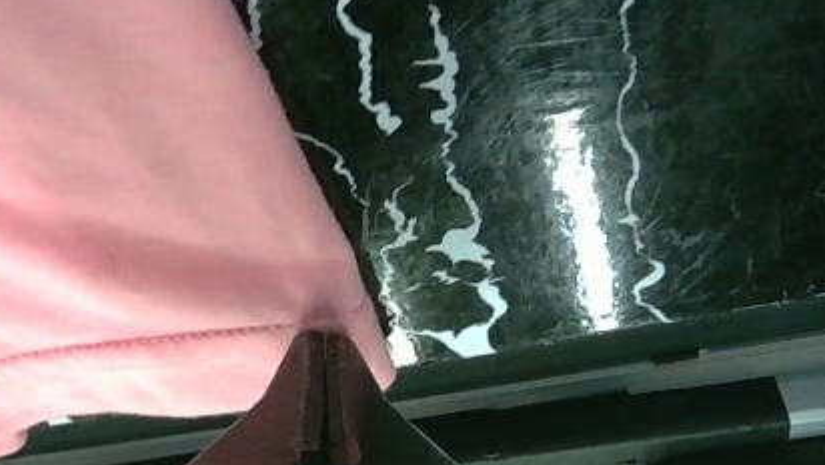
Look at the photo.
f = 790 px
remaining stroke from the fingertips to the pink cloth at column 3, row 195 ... 1.0 cm
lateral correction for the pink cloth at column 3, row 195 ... left
